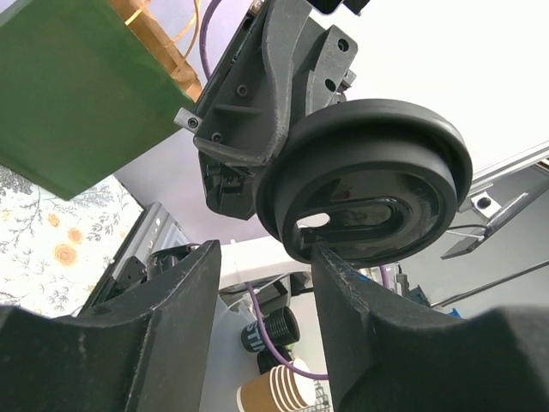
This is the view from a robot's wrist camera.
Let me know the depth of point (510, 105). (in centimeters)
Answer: Roughly 67.6 centimeters
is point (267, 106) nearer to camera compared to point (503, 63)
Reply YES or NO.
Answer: YES
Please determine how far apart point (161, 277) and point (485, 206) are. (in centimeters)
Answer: Roughly 78.7 centimeters
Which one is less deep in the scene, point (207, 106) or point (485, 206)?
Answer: Point (207, 106)
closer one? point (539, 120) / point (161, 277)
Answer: Point (161, 277)
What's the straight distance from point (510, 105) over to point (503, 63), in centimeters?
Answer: Roughly 8.9 centimeters
